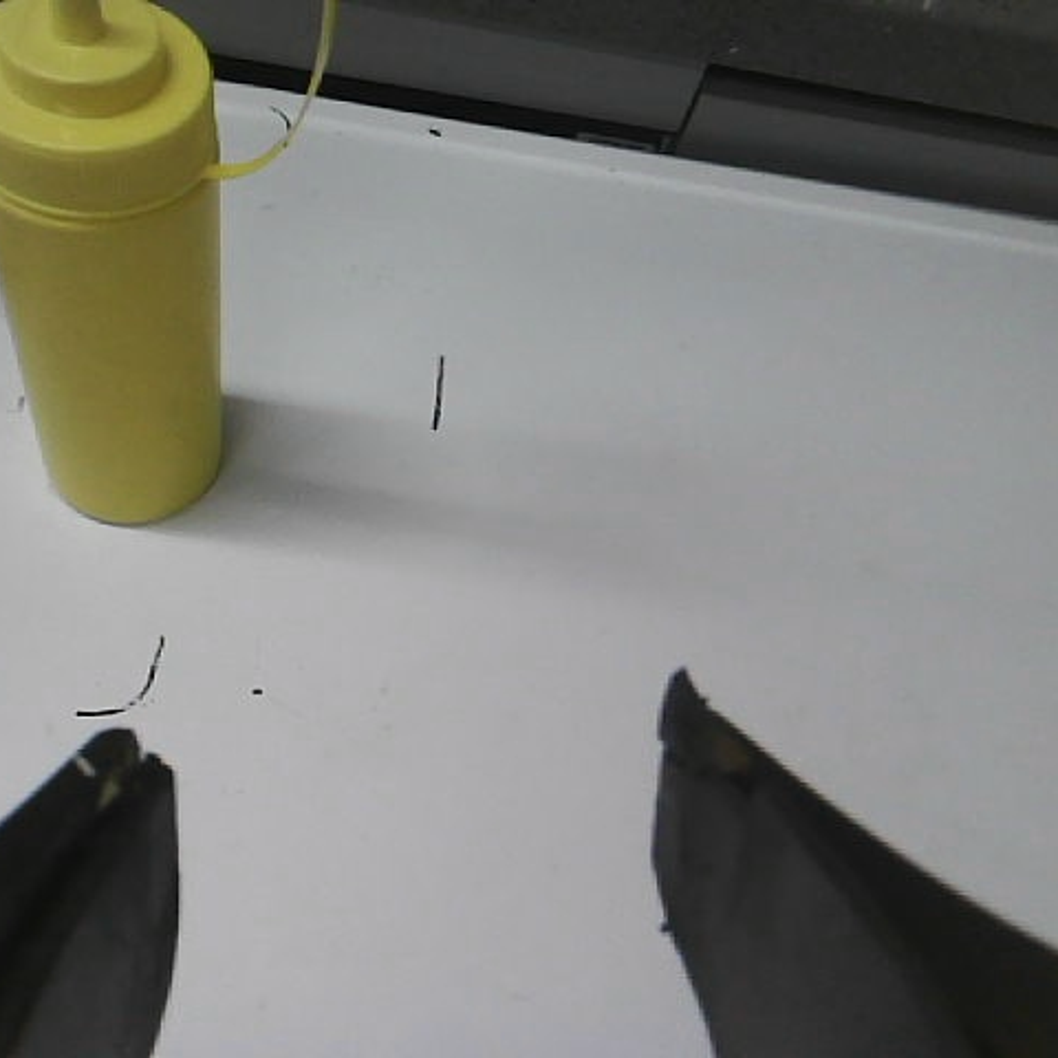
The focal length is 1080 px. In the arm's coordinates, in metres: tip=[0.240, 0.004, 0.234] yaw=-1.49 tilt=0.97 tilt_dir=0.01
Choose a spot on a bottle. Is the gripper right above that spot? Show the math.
Bottle: pixel (82, 98)
Going straight down, the gripper lands: below the image
Error right in the image ≈ -0.067 m
Error up in the image ≈ 0.175 m
Image right, in the arm's axes = (cos(yaw), sin(yaw)) = (cos(-1.49), sin(-1.49)) = (0.081, -0.997)
Image up, in the arm's axes = (-sin(yaw), cos(yaw)) = (0.997, 0.081)
Move = error right × image right + error up × image up = -0.067 × (0.081, -0.997) + 0.175 × (0.997, 0.081) = (0.169, 0.081) m
New position = tip + move = (0.240, 0.004) + (0.169, 0.081) = (0.409, 0.085) m
Distance to move = √(0.169² + 0.081²) = 0.187 m
Lined up (within 0.02 m)? 0.187 ≥ 0.02, so no
